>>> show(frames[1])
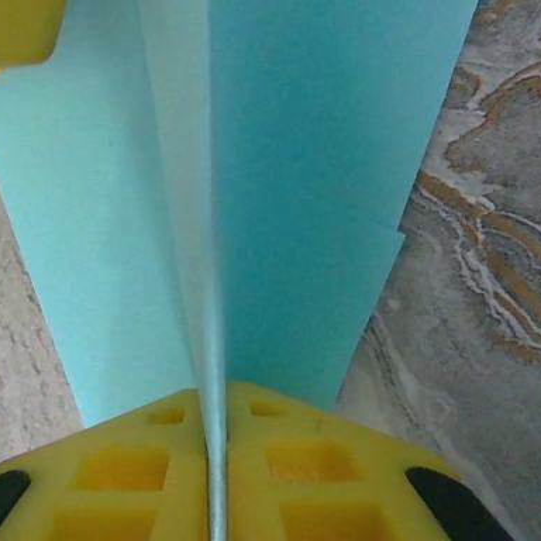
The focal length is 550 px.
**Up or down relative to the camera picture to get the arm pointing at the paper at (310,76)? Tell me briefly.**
Up, as the camera sees it.

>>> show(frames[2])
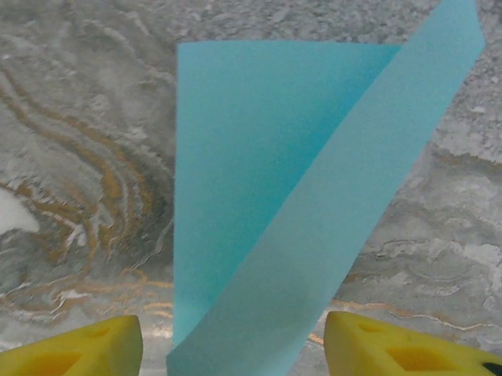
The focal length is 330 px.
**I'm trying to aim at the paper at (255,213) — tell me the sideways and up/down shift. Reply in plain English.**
7 mm to the right and 25 mm up in the gripper frame.

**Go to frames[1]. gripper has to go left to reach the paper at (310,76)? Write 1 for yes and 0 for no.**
0

